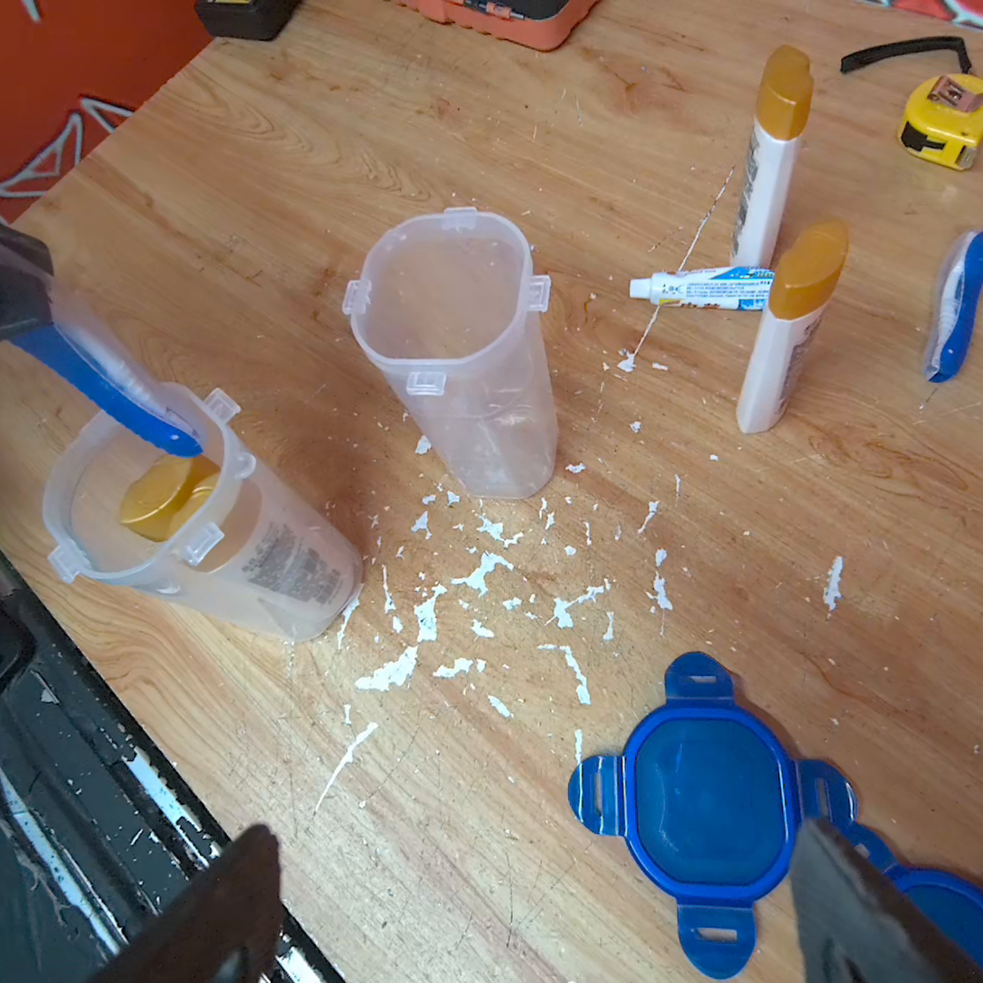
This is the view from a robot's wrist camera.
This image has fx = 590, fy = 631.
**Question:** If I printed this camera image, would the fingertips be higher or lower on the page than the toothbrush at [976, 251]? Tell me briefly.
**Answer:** In the camera image, the fingertips appear lower than the toothbrush at [976, 251].

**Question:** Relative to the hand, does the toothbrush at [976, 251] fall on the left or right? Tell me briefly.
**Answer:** The toothbrush at [976, 251]? right.

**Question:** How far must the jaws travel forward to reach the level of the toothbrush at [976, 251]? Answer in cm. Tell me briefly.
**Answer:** Approx. 32.5 cm.

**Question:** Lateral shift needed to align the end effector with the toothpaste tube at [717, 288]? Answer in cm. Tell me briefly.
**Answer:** Just about 11.1 cm to the right.

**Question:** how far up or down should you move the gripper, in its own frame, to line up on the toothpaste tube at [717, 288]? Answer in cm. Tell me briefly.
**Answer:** Offset is 4.0 cm up.

